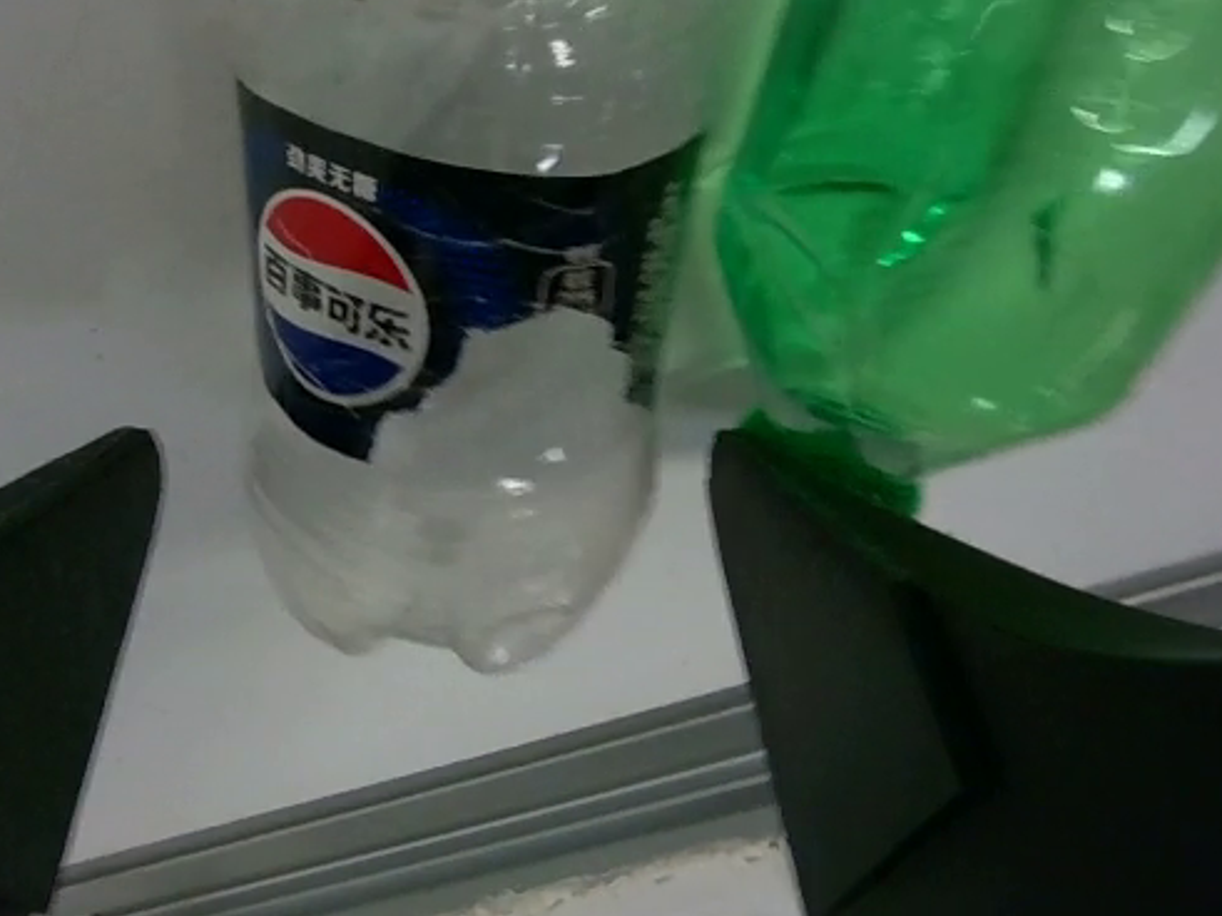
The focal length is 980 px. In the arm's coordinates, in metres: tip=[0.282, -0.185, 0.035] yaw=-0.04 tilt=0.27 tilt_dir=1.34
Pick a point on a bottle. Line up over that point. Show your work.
Bottle: at (439, 479)
Going straight down, the gripper lands at: (431, 448)
Gap right in the image ≈ 0.001 m
Gap up in the image ≈ 0.016 m (measured in the arm's xy plane; from this camera angle, the point appears below the landing spot)
Image right, in the arm's axes = (cos(yaw), sin(yaw)) = (cos(-0.04), sin(-0.04)) = (0.999, -0.040)
Image up, in the arm's axes = (-sin(yaw), cos(yaw)) = (0.040, 0.999)
Move = gap right × image right + gap up × image up = 0.001 × (0.999, -0.040) + 0.016 × (0.040, 0.999) = (0.002, 0.016) m
Target = tip + move = (0.282, -0.185) + (0.002, 0.016) = (0.284, -0.169) m
Distance to move = √(0.002² + 0.016²) = 0.016 m
Lined up already (within 0.02 m)? 0.016 < 0.02, so yes
